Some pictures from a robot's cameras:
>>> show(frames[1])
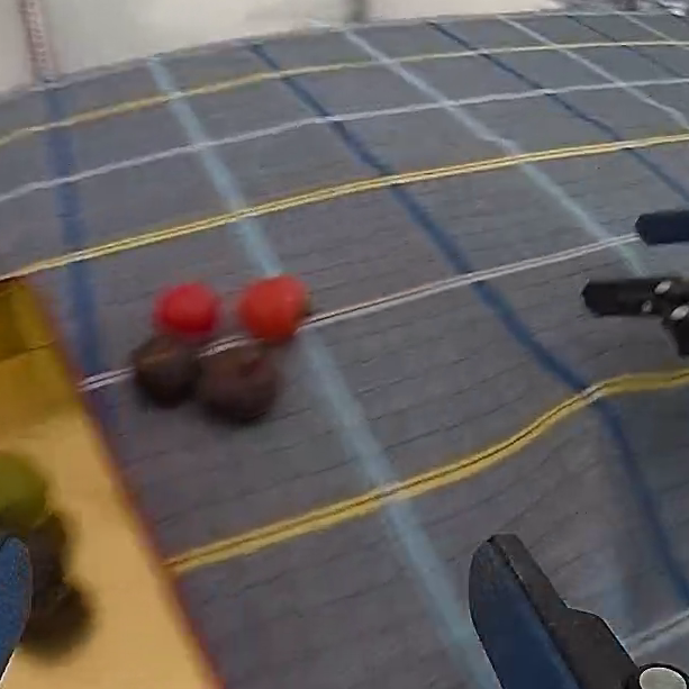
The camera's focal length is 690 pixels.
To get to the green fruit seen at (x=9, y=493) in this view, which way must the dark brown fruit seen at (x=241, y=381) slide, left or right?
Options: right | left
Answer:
left
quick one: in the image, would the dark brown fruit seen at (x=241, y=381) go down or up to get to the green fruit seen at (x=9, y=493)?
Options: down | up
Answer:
down
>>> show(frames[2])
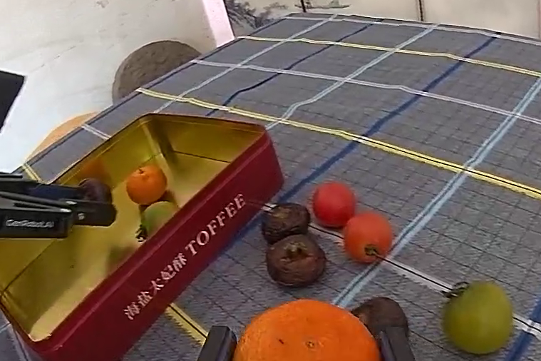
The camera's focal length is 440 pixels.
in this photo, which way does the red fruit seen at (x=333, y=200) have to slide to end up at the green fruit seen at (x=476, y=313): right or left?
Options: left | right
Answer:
right
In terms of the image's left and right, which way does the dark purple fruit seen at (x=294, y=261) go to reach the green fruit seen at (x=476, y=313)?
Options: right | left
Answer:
right
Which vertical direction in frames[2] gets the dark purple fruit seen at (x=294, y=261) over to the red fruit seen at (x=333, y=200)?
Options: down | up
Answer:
up
